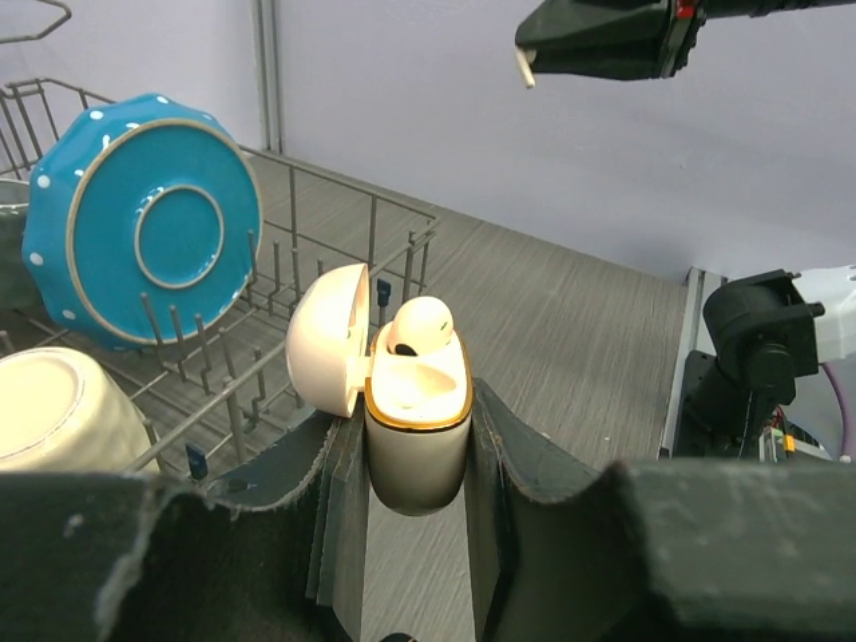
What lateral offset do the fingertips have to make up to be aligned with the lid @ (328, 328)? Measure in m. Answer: Roughly 0.016 m left.
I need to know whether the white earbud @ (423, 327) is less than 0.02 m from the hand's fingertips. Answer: no
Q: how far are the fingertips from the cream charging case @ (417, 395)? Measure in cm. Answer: About 4.2 cm.
